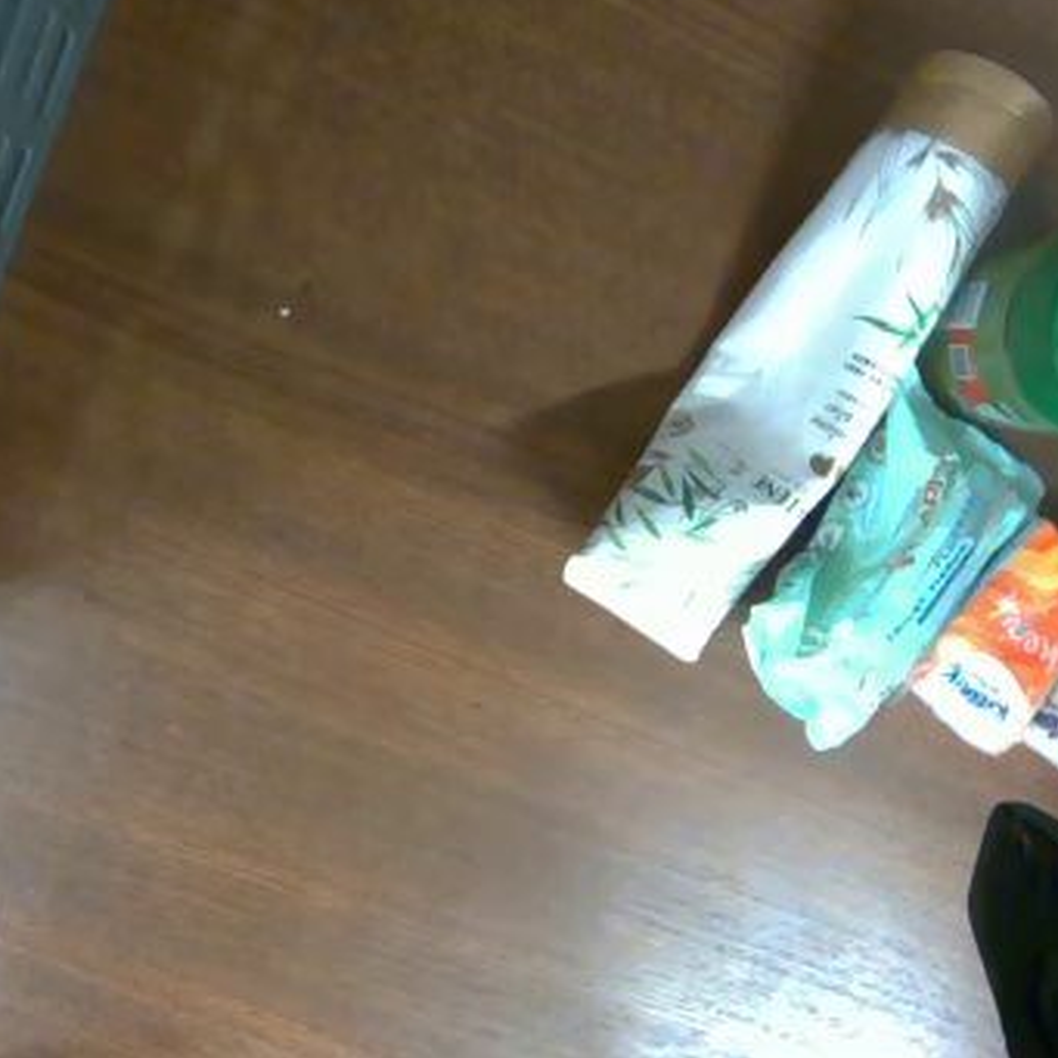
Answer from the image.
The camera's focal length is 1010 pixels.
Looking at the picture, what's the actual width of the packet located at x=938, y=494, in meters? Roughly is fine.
0.06 m
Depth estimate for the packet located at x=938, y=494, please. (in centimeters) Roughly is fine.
33 cm
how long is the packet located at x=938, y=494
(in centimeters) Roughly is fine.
12 cm
